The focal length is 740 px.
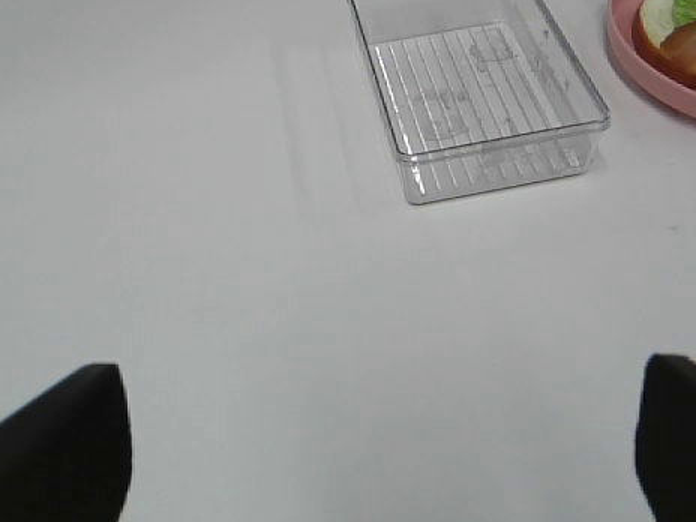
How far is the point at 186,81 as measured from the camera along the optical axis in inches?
22.16

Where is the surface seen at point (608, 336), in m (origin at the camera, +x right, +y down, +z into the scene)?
(0.142, 0.041, 0.402)

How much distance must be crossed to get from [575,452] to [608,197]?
174mm

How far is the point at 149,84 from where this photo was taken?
0.56 meters

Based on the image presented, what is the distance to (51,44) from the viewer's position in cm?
60.5

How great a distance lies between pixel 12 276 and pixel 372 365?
228 millimetres

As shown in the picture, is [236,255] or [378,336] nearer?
[378,336]

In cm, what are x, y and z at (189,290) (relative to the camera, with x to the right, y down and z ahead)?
(-9.3, 1.7, 44.5)

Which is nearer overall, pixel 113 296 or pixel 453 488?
pixel 453 488

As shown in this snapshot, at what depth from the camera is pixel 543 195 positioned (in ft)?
1.53

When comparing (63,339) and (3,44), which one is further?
(3,44)

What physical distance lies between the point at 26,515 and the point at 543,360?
1.105ft

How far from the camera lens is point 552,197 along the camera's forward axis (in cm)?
46.6

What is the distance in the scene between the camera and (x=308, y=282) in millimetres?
440

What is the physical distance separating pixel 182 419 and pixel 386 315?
4.79 inches

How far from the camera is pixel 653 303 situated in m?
0.41

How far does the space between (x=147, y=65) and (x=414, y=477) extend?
1.262ft

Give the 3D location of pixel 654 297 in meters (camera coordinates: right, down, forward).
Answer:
(0.173, 0.021, 0.414)

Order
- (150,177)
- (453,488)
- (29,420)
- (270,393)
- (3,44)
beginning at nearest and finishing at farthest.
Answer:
1. (29,420)
2. (453,488)
3. (270,393)
4. (150,177)
5. (3,44)

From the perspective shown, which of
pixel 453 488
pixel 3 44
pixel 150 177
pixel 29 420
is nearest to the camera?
pixel 29 420

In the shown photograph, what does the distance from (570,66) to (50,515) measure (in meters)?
0.45

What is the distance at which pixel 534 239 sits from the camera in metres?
0.45

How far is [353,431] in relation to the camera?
1.252 feet
